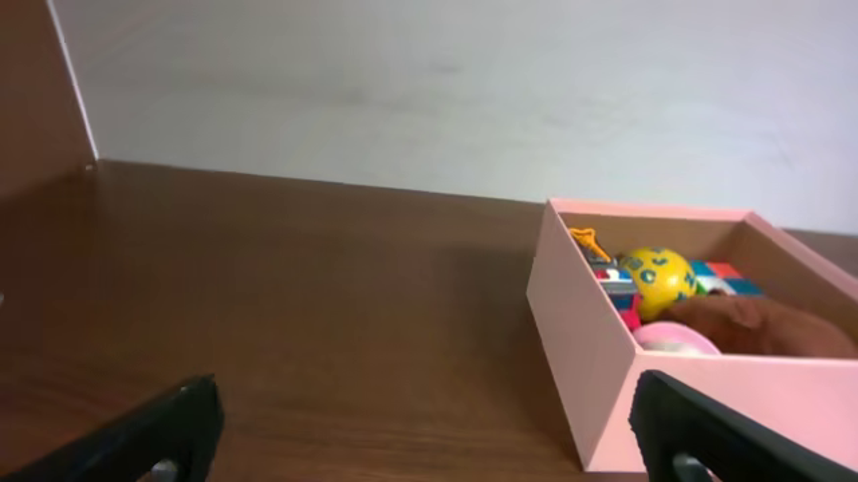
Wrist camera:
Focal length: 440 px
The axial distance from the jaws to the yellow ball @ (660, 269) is 9.5 inches.
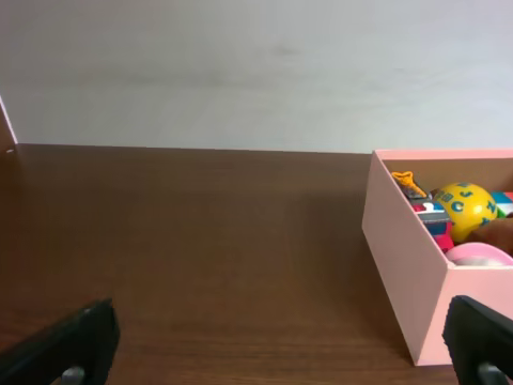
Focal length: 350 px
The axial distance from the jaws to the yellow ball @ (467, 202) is 9.6 inches.
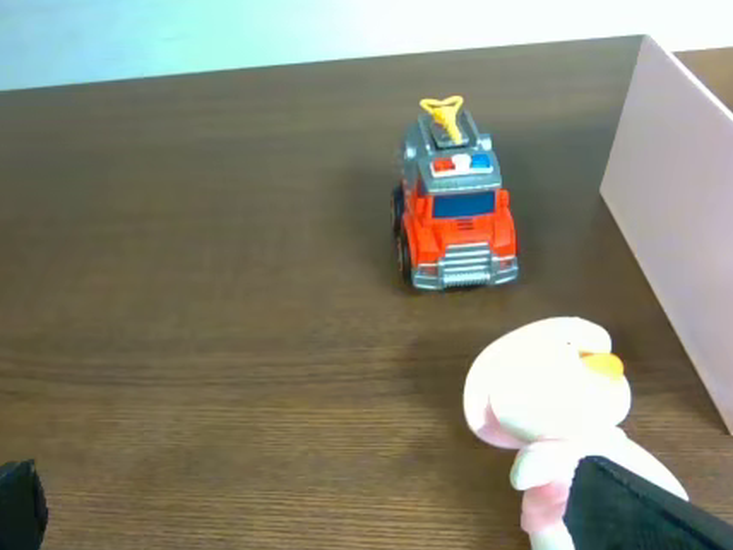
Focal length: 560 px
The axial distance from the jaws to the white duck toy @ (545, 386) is 4.2 inches.
